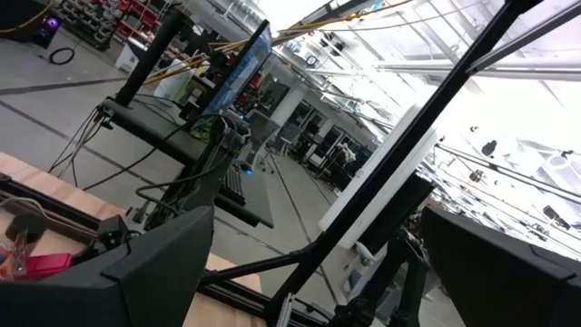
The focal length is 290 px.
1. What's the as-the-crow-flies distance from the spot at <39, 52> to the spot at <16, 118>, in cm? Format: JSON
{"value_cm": 196.5}
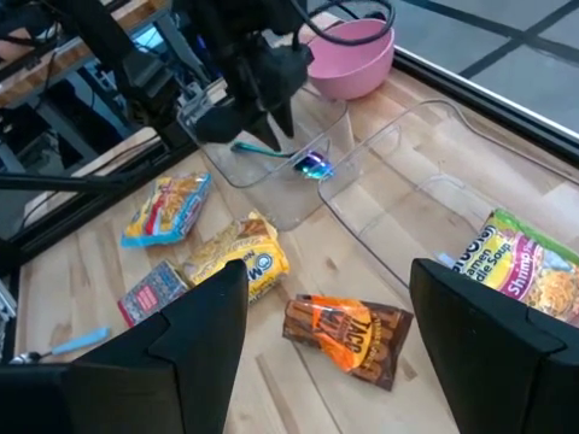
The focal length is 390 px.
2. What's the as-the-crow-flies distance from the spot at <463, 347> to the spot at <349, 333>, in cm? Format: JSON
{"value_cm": 31.5}
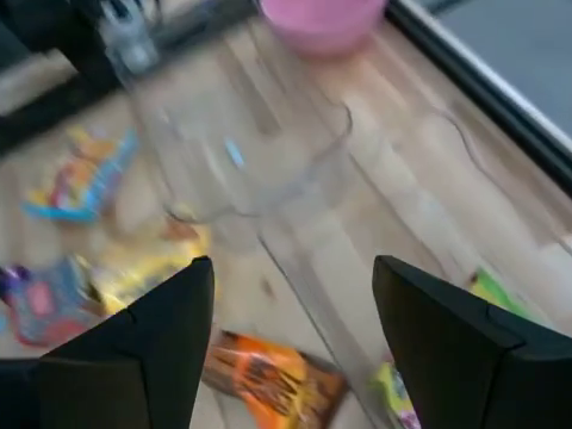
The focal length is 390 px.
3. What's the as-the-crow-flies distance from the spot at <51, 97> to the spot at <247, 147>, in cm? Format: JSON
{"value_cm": 33.2}
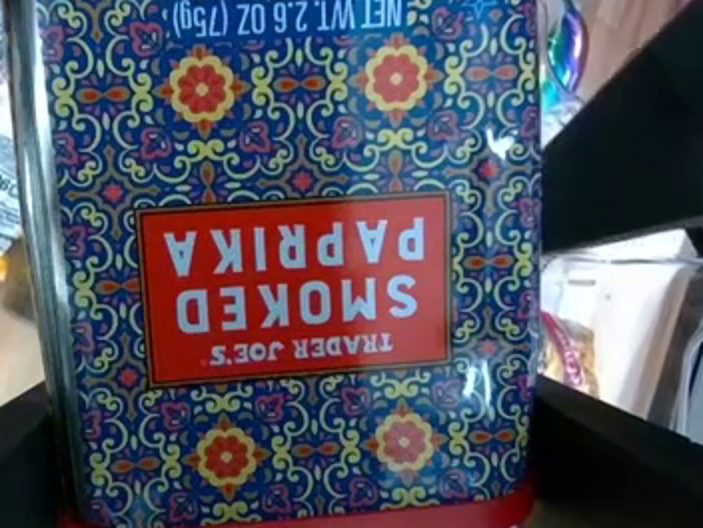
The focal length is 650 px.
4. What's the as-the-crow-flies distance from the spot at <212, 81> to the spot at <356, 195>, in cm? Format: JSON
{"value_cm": 2.1}
